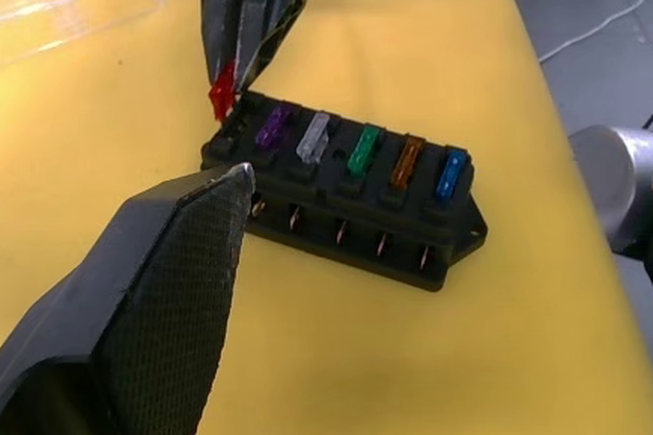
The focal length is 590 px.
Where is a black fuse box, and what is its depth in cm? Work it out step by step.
Position in the image: (406, 235)
Edge pixels: (208, 144), (486, 232)
Span in pixels = √((486 − 208)² + (232 − 144)²) = 292 px
Actual span ≈ 10.3 cm
Distance = focal length × actual span ÷ span in pixels = 590 × 10.3 ÷ 292 = 20.8 cm
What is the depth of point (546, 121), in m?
0.265
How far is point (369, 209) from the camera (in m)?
0.193
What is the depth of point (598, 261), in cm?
22.0
